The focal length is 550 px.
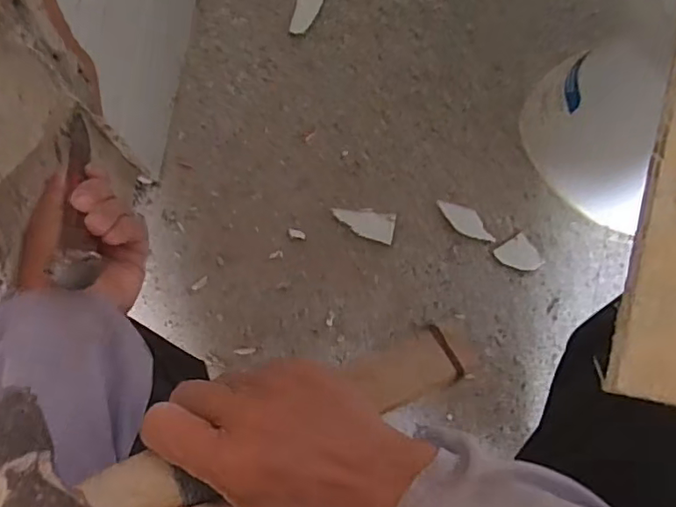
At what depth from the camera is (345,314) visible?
2.087 feet

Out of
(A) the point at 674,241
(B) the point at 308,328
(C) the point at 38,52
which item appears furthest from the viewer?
(B) the point at 308,328

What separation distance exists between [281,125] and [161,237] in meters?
0.190

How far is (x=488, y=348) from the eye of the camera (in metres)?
0.639

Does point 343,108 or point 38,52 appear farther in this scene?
point 343,108

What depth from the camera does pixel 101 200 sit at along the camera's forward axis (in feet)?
1.141

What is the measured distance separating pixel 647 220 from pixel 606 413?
193 mm

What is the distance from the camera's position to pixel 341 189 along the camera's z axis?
0.659 meters

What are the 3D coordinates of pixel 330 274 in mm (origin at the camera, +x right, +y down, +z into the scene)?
(-11, 26, 642)

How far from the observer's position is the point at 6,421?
0.204m

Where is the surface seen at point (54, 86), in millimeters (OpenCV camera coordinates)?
(-210, -123, 399)

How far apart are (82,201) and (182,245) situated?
0.303 m

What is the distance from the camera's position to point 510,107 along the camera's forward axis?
2.241 feet

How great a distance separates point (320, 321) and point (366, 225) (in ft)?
0.391

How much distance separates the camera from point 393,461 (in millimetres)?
260

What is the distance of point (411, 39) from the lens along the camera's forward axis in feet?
2.282

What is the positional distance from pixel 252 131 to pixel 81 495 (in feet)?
1.689

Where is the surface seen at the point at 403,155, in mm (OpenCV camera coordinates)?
(69, -107, 670)

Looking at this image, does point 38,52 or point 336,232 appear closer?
point 38,52

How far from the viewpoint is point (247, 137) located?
664mm

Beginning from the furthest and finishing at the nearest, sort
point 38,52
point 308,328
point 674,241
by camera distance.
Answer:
1. point 308,328
2. point 38,52
3. point 674,241

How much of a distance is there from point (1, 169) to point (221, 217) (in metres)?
0.315

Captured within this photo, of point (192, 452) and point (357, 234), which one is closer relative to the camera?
point (192, 452)
